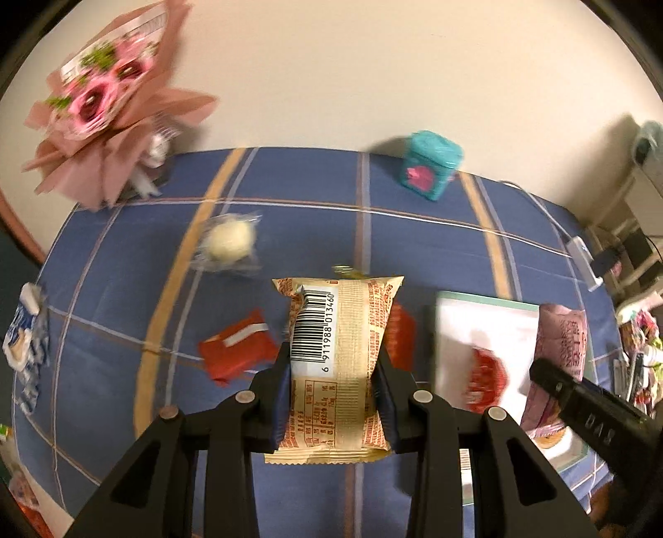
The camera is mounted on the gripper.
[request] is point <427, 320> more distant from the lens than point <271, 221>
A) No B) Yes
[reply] A) No
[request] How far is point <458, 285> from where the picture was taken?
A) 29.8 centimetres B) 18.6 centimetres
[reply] A) 29.8 centimetres
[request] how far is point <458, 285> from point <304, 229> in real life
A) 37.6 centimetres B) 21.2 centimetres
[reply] B) 21.2 centimetres
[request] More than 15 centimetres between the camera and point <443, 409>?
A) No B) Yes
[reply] A) No
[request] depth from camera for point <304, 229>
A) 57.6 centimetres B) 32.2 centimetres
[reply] B) 32.2 centimetres
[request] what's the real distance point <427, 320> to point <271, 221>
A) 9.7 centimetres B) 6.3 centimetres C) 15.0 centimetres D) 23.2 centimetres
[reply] D) 23.2 centimetres
